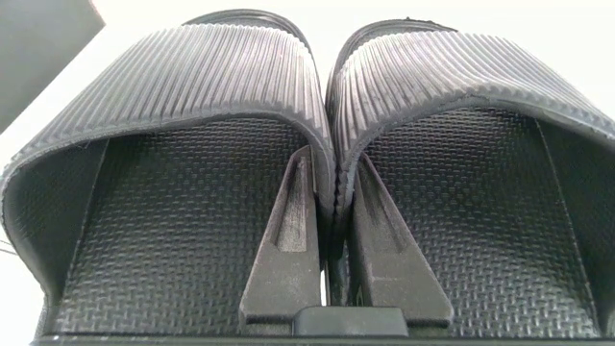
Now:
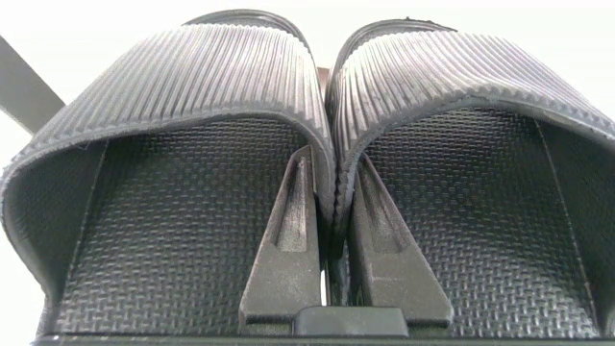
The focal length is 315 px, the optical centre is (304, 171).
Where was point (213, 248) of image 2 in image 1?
moved
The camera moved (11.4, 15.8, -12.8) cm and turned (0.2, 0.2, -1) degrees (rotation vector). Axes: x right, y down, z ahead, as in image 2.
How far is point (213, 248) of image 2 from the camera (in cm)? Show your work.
In image 1: it moved, so can't triangulate
Depth ≈ 11.9 cm
